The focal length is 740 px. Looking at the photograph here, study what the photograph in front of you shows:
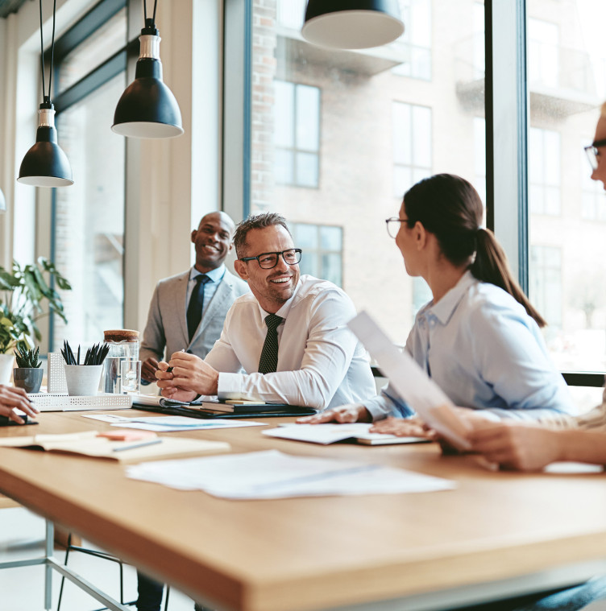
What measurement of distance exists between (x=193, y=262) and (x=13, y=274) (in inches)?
89.9

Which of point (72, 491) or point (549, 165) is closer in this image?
point (72, 491)

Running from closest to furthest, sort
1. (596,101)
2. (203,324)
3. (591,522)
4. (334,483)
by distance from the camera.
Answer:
(591,522) → (334,483) → (596,101) → (203,324)

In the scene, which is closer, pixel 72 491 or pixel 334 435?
pixel 72 491

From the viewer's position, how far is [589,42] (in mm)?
3059

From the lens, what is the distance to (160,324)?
4359 mm

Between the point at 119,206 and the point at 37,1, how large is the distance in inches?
95.5

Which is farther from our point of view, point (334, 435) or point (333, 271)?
point (333, 271)

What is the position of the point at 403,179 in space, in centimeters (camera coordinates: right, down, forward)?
(56, -70, 407)

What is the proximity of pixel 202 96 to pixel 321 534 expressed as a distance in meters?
4.69

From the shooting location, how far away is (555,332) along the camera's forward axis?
10.4ft

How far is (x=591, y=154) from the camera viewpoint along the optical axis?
159 centimetres

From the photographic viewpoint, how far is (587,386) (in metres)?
3.03

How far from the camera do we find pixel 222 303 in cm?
419

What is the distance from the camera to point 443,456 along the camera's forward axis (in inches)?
53.2

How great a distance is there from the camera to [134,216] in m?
5.89

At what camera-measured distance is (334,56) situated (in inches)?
176

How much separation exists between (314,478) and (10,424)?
1084mm

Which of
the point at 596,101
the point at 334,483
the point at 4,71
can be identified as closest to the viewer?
the point at 334,483

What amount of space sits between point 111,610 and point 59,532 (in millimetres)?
1997

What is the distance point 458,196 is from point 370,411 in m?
0.61

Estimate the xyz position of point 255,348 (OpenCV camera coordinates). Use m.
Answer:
(-0.18, 0.16, 2.81)

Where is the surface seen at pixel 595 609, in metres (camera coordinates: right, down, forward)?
(0.96, 1.00, 2.42)
